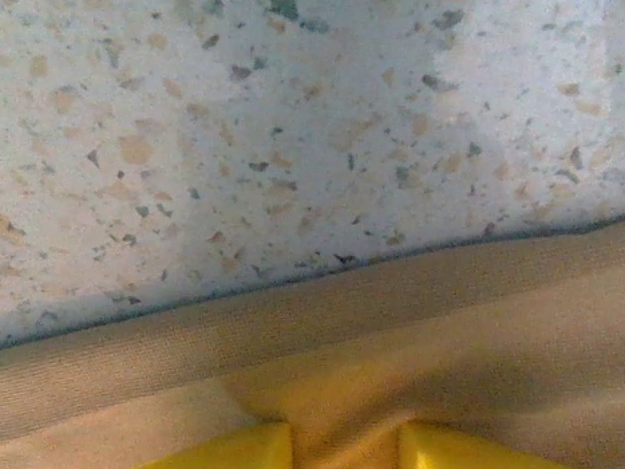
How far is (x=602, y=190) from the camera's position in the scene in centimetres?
6.9

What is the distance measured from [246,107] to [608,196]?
0.050 m

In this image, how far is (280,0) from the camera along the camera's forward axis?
62 mm

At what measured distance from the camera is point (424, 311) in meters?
0.075

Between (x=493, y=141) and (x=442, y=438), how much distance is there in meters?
0.045

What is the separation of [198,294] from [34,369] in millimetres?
29

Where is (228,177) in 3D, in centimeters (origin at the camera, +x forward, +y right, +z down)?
(7.2, -1.1, -0.8)

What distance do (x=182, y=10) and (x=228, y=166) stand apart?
20mm

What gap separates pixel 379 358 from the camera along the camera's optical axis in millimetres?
79

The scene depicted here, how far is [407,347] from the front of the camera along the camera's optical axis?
78 millimetres

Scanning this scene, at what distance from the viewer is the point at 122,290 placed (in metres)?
0.080

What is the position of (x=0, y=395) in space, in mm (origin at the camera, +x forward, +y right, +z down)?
(84, -50, 26)

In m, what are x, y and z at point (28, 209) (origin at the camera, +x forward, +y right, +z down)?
(0.075, -0.040, -0.003)

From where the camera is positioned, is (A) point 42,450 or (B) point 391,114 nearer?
(B) point 391,114

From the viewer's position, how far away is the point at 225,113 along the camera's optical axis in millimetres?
68

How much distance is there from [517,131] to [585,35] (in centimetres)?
1.3

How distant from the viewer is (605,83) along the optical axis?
63 millimetres

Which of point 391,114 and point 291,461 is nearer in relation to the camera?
point 391,114

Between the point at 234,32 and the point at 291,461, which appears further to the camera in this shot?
the point at 291,461

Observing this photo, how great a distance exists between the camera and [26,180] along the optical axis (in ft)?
0.241
